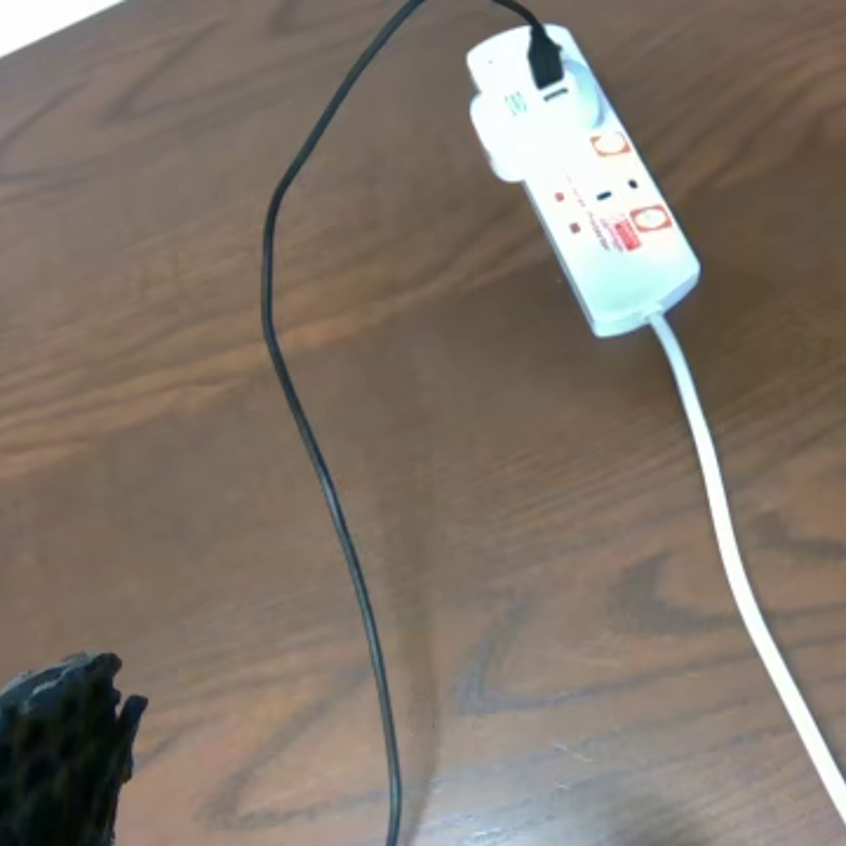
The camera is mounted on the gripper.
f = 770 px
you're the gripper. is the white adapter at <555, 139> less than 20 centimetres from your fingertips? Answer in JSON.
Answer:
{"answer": false}
